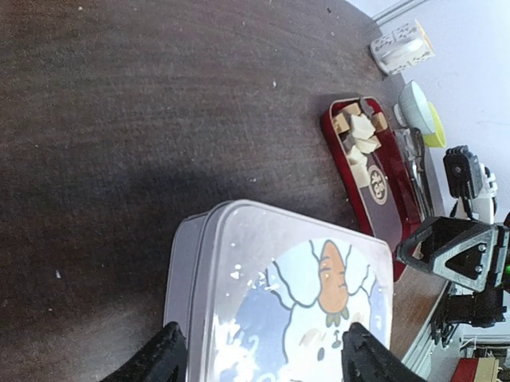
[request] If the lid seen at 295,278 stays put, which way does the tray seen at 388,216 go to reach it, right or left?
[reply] left
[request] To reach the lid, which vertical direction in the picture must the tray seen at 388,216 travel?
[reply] down
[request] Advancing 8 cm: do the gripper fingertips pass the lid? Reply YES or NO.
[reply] YES
